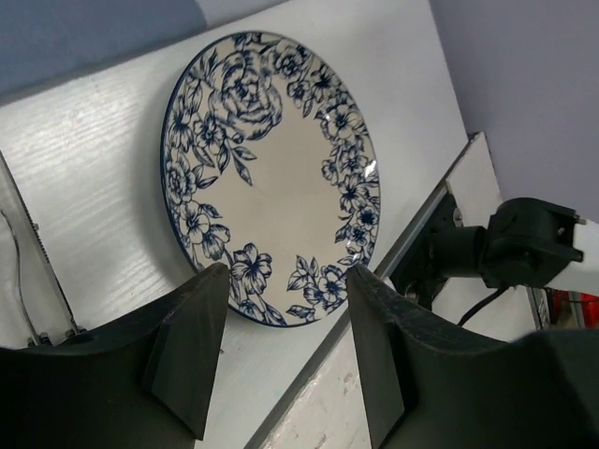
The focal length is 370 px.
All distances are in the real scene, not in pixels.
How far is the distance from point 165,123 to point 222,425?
195 mm

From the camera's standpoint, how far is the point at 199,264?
0.707 ft

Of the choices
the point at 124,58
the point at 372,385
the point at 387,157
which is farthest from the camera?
the point at 387,157

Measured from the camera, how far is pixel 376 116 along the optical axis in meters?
0.399

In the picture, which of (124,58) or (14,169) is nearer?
(14,169)

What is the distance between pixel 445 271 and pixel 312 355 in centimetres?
21.5

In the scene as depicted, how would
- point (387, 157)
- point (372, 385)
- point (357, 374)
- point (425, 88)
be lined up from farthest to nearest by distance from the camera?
point (425, 88) > point (387, 157) > point (357, 374) > point (372, 385)

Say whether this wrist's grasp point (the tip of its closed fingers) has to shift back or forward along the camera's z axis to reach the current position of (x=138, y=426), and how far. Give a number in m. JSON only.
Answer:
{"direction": "back", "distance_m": 0.077}

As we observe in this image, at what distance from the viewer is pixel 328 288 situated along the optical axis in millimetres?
305

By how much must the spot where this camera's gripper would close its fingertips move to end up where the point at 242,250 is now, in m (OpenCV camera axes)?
(-0.035, -0.002, 0.104)

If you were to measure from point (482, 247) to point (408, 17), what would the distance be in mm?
310

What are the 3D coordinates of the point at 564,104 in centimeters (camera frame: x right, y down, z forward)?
(39.9, -19.1, 54.9)

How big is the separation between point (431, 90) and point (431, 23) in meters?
0.105

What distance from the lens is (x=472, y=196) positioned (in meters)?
0.574

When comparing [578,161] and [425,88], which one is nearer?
[425,88]

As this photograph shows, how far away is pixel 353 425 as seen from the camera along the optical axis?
33.1 centimetres

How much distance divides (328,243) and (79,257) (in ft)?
0.620

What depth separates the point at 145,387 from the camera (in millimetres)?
74

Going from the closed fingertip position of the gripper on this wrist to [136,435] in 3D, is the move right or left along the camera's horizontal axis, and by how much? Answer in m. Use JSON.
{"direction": "left", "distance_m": 0.028}

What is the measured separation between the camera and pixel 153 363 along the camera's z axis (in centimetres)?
7.8

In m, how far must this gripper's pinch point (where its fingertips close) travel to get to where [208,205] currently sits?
0.107

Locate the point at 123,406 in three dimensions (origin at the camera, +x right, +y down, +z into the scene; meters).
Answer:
(-0.032, 0.032, 0.065)

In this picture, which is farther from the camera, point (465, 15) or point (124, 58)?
point (465, 15)

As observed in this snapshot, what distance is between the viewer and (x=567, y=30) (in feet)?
1.643

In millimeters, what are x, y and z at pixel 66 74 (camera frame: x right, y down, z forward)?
(-121, -80, 186)

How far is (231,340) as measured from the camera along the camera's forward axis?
25.2 centimetres

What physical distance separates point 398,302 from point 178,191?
0.157 m
